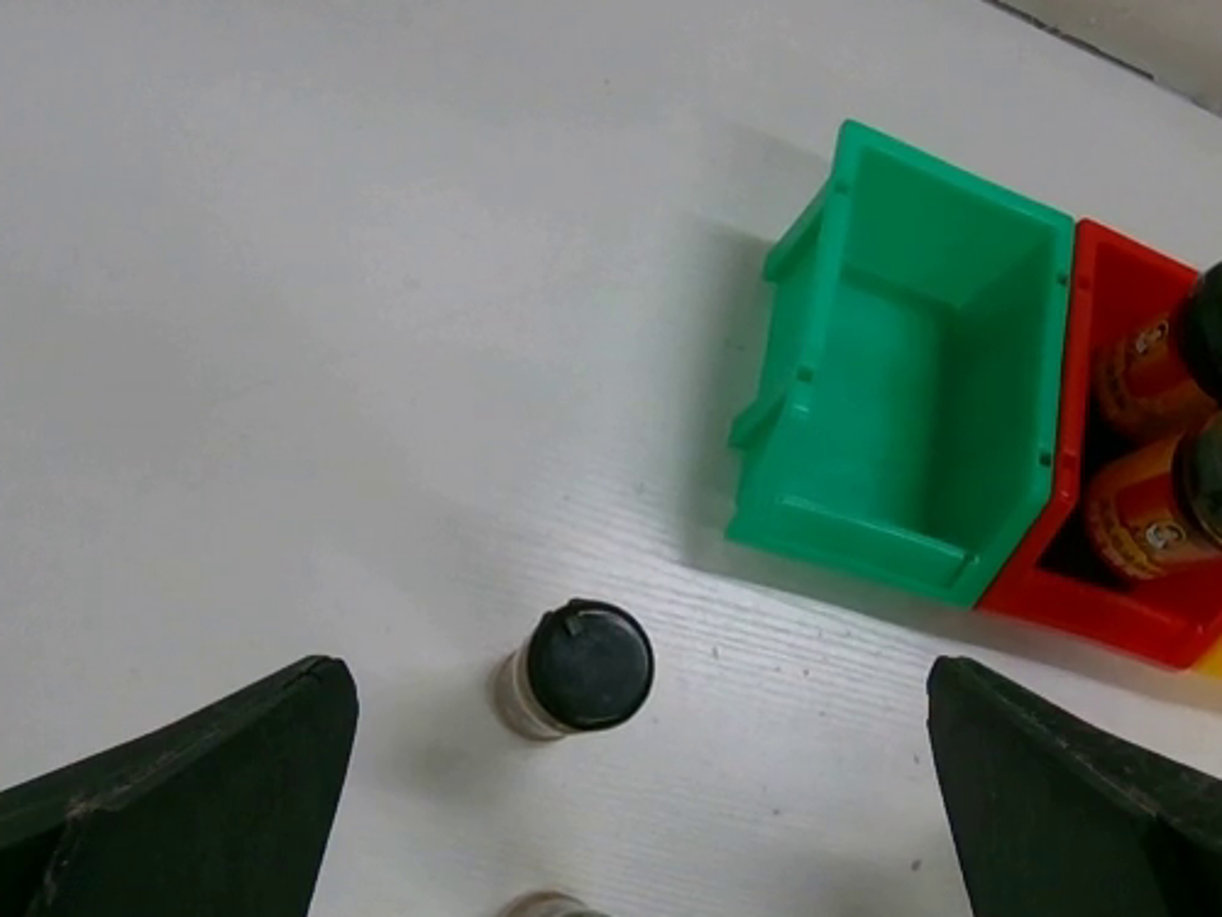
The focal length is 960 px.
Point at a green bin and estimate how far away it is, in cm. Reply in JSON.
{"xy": [915, 387], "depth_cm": 47.7}
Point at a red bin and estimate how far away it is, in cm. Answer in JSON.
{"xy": [1098, 595], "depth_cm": 42.6}
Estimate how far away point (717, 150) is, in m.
0.477
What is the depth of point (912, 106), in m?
0.521
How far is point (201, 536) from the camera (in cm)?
36.8
